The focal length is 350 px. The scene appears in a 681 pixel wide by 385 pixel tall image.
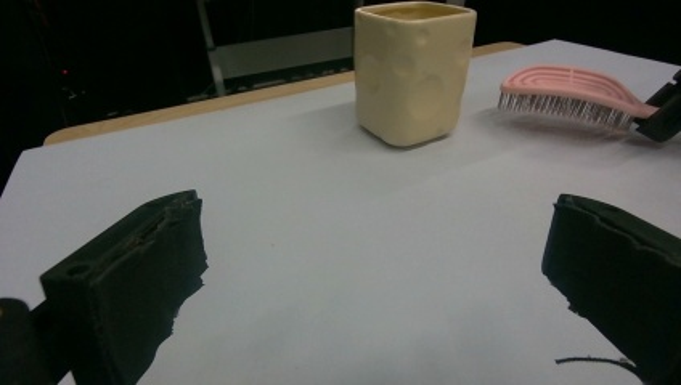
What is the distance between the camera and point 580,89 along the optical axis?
31.6 centimetres

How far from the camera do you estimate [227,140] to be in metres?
0.352

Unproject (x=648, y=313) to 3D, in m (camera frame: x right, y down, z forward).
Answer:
(0.059, 0.023, 0.066)

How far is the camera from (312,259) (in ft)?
0.722

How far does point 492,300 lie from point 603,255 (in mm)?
129

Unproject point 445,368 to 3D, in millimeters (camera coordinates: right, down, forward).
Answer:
(49, 82, 162)

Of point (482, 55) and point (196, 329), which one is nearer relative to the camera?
point (196, 329)

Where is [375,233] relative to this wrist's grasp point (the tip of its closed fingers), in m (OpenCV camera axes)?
(0.014, 0.020, 0.124)

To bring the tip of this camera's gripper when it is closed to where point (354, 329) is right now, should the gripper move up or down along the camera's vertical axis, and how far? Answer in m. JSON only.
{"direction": "down", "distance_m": 0.063}

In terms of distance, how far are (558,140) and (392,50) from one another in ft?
0.620

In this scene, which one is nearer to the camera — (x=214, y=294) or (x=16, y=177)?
(x=214, y=294)

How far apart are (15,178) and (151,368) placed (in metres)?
0.260

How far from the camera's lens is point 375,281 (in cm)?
20.4

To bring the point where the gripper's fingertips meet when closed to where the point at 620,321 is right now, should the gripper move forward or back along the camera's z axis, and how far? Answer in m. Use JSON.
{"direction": "back", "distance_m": 0.042}

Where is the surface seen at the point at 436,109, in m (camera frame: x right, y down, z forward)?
(0.085, -0.074, 0.309)

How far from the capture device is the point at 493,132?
34.9 centimetres

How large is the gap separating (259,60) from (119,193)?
62.23 inches

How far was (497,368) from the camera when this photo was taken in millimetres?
162

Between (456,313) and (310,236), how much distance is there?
103 mm

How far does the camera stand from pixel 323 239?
0.233m

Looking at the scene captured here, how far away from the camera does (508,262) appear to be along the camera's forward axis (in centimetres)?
21.3

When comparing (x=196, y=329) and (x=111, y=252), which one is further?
(x=196, y=329)

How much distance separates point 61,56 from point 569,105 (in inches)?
72.52

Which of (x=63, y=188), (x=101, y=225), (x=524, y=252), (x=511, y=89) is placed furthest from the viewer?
(x=511, y=89)

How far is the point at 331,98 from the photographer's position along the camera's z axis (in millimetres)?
435

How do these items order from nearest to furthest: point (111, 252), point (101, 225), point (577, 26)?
point (111, 252)
point (101, 225)
point (577, 26)

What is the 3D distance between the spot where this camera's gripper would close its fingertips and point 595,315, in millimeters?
63
